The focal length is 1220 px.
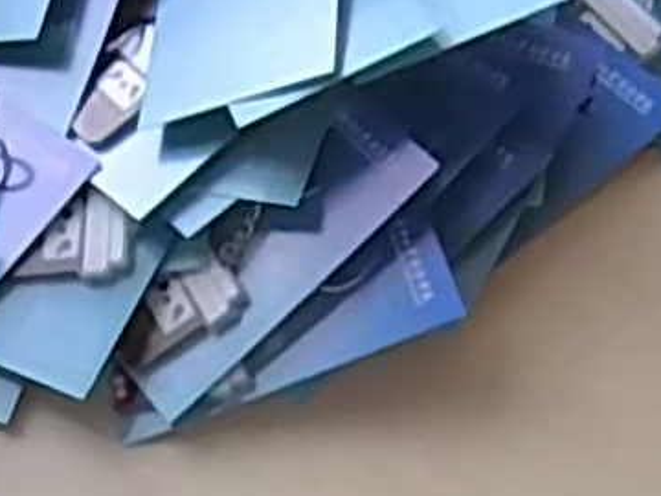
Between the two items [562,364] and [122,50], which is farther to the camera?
[122,50]

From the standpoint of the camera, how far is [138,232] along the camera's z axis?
0.46 metres

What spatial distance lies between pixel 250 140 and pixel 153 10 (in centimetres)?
8.3

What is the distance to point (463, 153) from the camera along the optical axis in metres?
0.46

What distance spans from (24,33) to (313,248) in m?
0.15

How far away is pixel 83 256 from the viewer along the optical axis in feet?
1.50

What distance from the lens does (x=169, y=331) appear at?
0.45 m

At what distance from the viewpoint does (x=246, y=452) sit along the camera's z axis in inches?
17.26

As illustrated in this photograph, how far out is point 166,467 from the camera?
0.44m

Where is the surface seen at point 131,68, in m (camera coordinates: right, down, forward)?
(-0.079, -0.071, 0.487)

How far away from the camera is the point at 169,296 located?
454 millimetres

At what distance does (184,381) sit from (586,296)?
0.509 feet

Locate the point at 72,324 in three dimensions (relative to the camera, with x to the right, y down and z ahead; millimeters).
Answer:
(-95, 28, 446)

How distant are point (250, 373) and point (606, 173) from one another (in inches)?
6.89

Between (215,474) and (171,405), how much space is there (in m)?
0.03

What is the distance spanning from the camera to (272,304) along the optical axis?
449mm

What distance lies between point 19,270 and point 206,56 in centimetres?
10.8

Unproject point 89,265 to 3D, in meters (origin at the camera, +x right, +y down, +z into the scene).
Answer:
(-0.090, 0.006, 0.455)

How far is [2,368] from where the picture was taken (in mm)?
447

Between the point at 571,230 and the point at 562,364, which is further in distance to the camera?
the point at 571,230

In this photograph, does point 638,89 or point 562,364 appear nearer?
point 562,364
